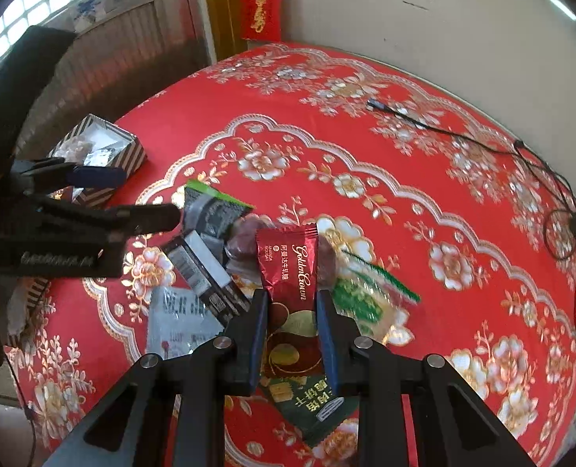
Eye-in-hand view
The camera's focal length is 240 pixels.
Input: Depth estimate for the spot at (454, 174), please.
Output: 0.222 m.
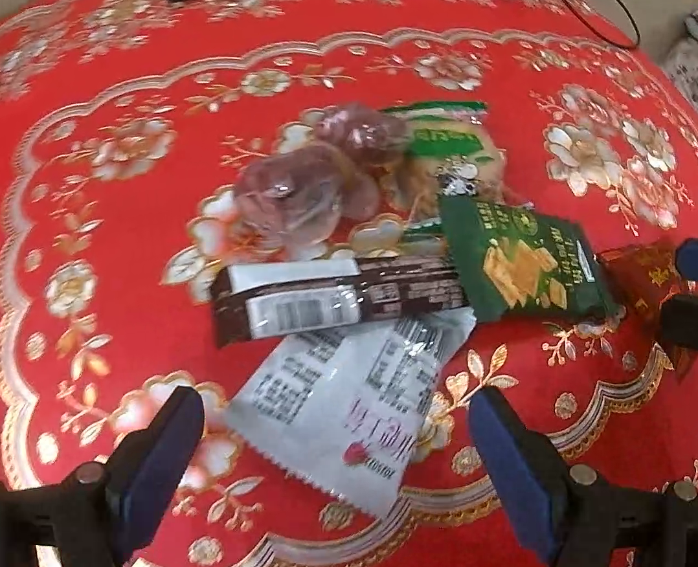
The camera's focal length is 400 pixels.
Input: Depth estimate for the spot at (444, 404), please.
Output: 0.141 m.
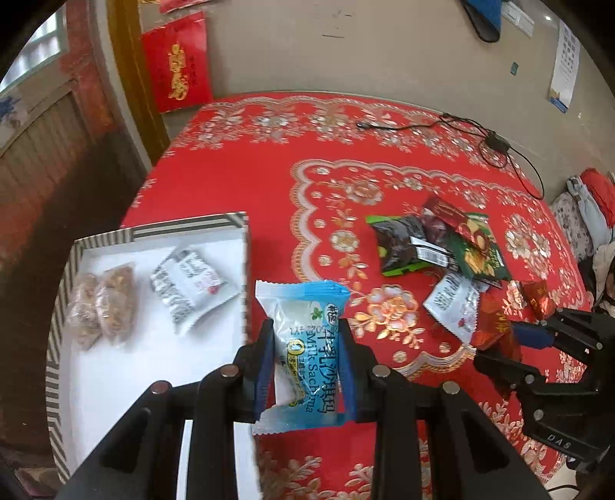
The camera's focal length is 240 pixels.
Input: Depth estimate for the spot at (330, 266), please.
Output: 0.217 m.
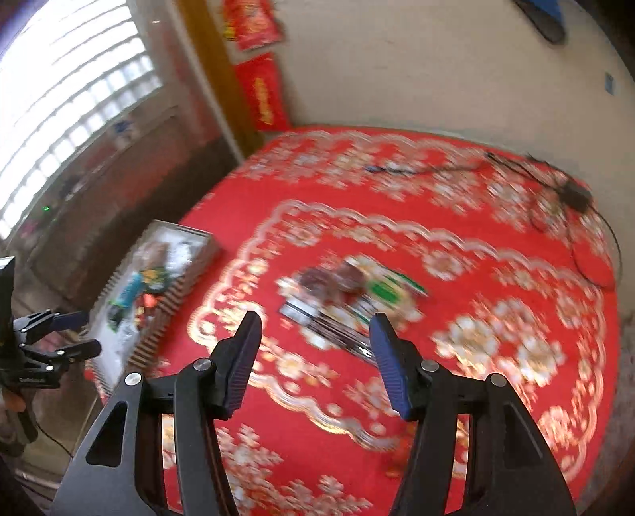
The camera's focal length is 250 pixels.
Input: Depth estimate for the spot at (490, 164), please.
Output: 0.367 m.
